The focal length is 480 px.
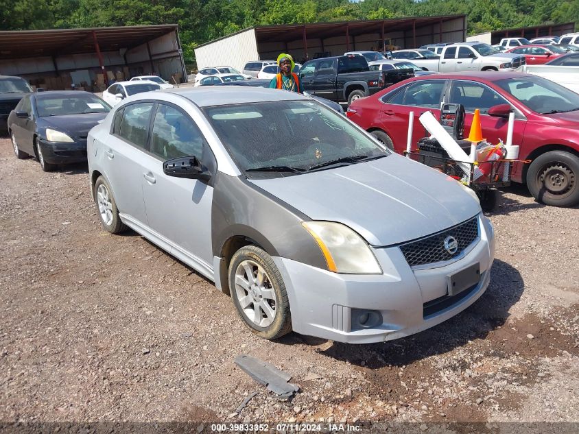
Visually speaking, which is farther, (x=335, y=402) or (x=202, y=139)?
(x=202, y=139)

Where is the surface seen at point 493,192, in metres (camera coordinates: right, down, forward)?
(2.44, -0.29, 5.67)

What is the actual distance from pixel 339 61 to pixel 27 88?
10.3 m

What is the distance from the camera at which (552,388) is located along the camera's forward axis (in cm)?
277

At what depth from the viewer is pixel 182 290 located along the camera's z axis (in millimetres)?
4227

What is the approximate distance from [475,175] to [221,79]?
17192 mm

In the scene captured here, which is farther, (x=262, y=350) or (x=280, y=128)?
(x=280, y=128)

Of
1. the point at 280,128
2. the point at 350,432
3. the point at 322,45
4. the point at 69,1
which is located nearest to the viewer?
the point at 350,432

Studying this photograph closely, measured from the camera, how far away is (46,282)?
4.52 m

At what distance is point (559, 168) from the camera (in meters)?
5.80

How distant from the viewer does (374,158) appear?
4035 mm

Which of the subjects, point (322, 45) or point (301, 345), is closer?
point (301, 345)

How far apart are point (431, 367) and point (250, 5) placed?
225 ft

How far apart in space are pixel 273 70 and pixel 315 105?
2206 cm

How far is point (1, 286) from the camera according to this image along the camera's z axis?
447 centimetres

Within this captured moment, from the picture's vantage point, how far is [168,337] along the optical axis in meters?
3.51

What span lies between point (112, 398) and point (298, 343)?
1245 mm

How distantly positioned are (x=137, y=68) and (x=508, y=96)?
4163 centimetres

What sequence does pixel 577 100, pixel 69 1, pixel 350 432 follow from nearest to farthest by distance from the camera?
pixel 350 432 → pixel 577 100 → pixel 69 1

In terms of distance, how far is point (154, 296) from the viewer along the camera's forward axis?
415 centimetres

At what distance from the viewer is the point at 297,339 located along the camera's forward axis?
3408 mm

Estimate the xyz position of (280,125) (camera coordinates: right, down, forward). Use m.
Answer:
(-0.07, -0.77, 4.00)

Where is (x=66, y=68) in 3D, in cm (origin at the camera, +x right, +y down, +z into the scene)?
(-1948, -1302, 4161)
